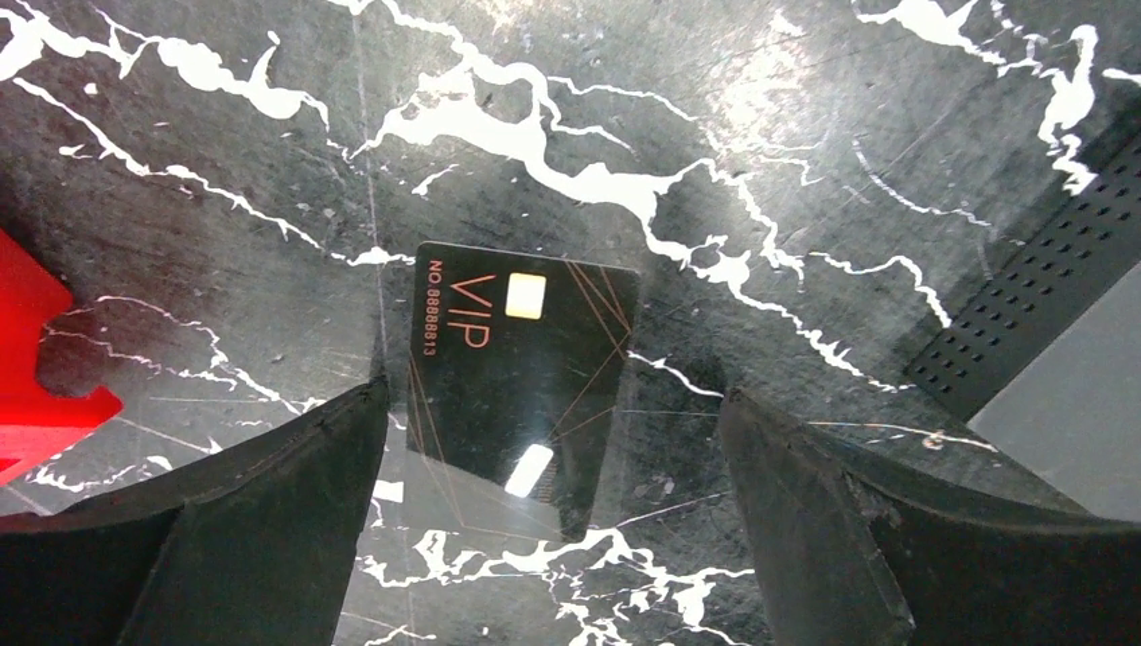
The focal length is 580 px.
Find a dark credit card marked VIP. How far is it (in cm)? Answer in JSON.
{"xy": [525, 316], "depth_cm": 14.3}
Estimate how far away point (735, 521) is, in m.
0.171
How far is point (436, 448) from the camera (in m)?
0.158
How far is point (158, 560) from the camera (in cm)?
6.4
